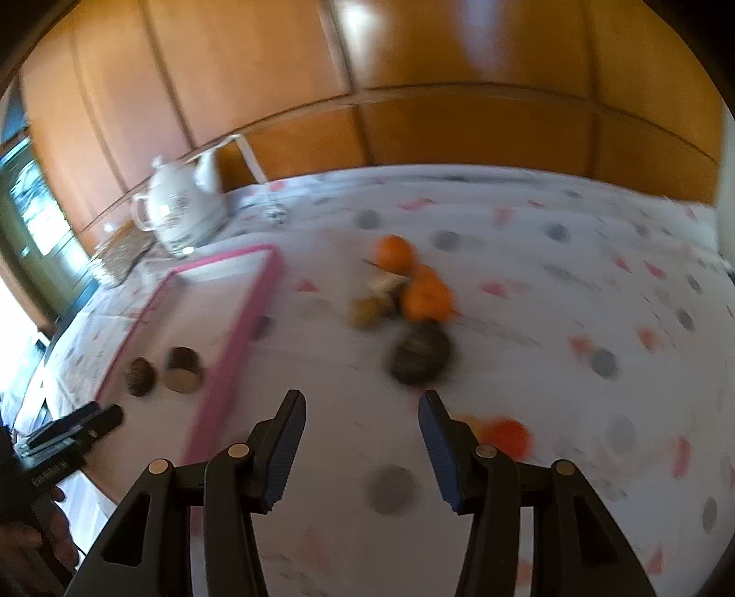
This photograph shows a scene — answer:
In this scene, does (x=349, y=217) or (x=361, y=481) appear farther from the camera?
(x=349, y=217)

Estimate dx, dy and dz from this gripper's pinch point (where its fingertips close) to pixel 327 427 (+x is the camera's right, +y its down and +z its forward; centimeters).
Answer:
(-2.4, 3.4, 4.8)

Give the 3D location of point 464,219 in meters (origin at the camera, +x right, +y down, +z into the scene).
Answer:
(0.116, -0.114, 0.290)

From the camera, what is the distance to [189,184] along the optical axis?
14.79 inches

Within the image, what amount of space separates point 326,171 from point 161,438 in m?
0.468

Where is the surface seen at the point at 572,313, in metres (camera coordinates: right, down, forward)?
(0.182, -0.006, 0.195)

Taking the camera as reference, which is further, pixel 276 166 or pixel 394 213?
pixel 276 166

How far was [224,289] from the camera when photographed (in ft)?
1.014

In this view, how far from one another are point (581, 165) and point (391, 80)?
32.7cm

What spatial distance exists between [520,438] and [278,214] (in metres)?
0.406

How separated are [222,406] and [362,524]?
132 mm

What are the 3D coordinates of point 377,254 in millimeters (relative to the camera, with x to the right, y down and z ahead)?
(15, -62, 260)

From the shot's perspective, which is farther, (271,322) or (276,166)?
(276,166)

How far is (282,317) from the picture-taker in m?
0.257

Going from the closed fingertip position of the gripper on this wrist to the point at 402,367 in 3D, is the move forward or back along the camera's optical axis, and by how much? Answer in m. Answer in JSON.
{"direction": "forward", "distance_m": 0.049}

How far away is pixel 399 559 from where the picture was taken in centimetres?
11.1

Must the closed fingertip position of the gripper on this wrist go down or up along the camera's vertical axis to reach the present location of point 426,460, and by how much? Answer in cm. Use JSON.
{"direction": "down", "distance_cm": 4.7}

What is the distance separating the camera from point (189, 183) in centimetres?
37.6

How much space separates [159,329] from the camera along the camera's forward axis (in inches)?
11.51

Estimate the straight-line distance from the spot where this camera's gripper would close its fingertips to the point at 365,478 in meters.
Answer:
0.061

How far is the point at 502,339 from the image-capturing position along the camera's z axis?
0.197 metres

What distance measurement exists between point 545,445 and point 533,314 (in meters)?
0.111

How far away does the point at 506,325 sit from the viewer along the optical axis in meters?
0.204

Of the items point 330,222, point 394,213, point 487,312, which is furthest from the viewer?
point 330,222

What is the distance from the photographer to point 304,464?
161mm

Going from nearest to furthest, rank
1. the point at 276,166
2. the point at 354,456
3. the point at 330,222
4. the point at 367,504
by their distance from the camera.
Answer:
1. the point at 367,504
2. the point at 354,456
3. the point at 330,222
4. the point at 276,166
